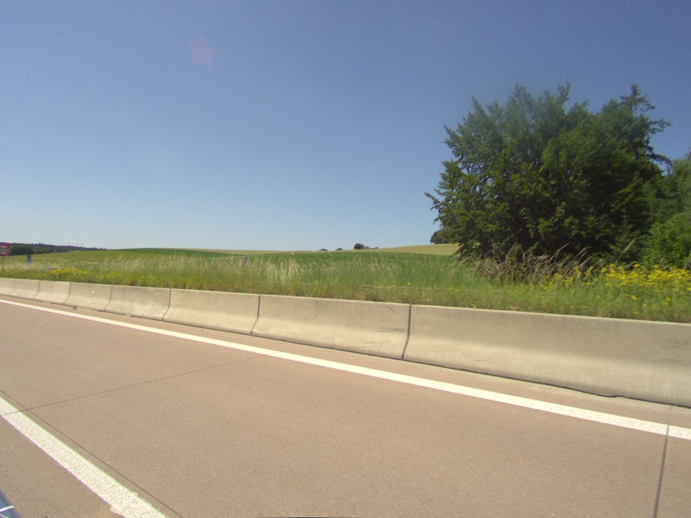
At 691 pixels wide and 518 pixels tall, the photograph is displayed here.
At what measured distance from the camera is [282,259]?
9342 millimetres

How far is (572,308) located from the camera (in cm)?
577

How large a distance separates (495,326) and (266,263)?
19.8 ft

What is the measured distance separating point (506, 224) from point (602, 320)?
1270 inches

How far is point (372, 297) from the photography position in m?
7.80

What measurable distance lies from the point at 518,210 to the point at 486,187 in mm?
3243

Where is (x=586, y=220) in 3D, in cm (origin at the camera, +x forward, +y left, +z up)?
(3383, -1798, 278)

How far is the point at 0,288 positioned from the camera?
67.9 ft

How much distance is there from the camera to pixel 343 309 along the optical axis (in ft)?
24.6

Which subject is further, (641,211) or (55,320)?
(641,211)

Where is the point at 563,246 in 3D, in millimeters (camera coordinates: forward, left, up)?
(33826, -16308, 892)

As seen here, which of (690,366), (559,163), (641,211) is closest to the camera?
(690,366)

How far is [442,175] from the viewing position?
42263mm

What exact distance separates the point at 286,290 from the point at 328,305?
1.48 meters

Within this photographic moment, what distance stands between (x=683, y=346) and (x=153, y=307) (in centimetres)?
1094

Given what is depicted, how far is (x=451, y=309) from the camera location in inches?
250

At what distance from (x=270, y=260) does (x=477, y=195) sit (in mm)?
35243

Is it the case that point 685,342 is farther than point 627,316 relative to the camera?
No

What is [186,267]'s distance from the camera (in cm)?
1171

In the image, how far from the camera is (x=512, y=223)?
35440 mm

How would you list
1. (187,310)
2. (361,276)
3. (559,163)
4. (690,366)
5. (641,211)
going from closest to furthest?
(690,366)
(361,276)
(187,310)
(559,163)
(641,211)

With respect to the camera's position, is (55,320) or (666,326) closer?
(666,326)

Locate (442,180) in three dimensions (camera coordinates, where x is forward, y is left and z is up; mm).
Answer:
(45094, -9792, 7859)
